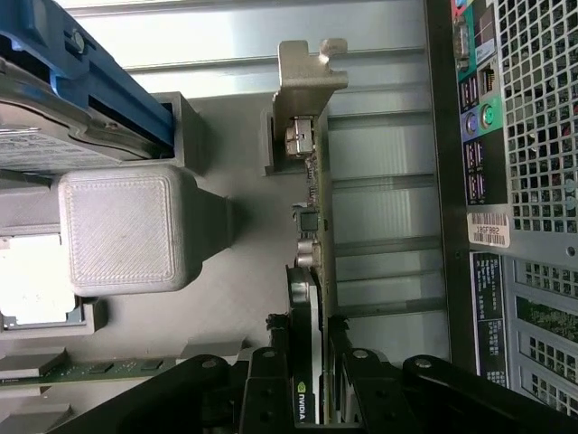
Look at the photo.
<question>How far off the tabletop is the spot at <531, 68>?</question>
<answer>7.6 centimetres.</answer>
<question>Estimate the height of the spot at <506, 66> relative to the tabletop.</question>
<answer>6.1 centimetres.</answer>
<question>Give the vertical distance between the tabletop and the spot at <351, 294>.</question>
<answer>0.0 centimetres.</answer>
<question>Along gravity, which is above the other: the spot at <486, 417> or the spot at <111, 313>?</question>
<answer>The spot at <486, 417>.</answer>
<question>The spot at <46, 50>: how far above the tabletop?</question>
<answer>14.2 centimetres.</answer>
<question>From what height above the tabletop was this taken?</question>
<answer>22.1 centimetres.</answer>
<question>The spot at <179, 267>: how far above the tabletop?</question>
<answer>14.2 centimetres.</answer>
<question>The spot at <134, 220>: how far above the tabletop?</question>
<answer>14.3 centimetres.</answer>
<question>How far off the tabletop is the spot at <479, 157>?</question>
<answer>3.4 centimetres.</answer>
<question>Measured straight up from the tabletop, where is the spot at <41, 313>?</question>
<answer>1.7 centimetres.</answer>
